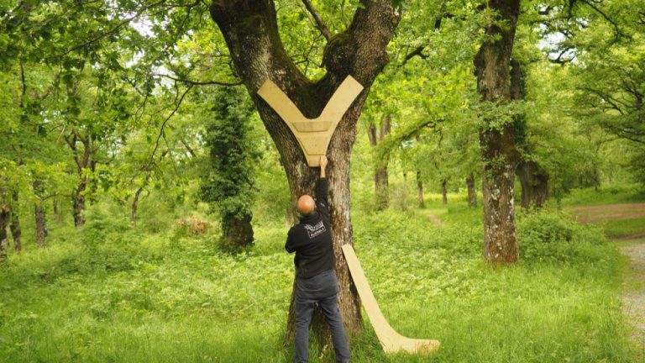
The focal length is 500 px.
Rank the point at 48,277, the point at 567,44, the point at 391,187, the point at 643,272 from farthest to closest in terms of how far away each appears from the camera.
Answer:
the point at 391,187 → the point at 567,44 → the point at 48,277 → the point at 643,272

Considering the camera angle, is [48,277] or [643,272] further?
[48,277]

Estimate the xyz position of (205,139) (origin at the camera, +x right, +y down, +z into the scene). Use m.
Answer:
(-4.53, -1.64, 19.30)

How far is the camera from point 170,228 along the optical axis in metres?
31.2

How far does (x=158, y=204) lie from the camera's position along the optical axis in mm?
27109

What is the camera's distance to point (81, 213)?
24438 millimetres

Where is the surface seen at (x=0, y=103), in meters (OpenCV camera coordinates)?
(-8.52, -2.05, 13.20)

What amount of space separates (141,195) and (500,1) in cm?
2818

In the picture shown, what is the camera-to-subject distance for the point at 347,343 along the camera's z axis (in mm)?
5516

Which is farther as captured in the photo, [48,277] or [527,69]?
[527,69]

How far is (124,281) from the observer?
13.2 meters

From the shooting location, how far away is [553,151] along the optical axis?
19250 mm

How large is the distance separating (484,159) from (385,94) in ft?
12.0

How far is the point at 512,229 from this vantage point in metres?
12.2

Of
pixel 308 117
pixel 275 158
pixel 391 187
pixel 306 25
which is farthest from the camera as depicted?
pixel 391 187

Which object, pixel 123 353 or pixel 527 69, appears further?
pixel 527 69

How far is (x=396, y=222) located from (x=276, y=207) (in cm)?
842

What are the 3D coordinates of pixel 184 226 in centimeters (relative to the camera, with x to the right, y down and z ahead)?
(-635, 207, 2295)

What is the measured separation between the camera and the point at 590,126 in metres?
21.9

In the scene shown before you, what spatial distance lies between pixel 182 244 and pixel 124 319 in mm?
11719

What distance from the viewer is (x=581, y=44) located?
58.1ft

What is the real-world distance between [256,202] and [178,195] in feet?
65.3

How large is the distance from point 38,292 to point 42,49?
866cm
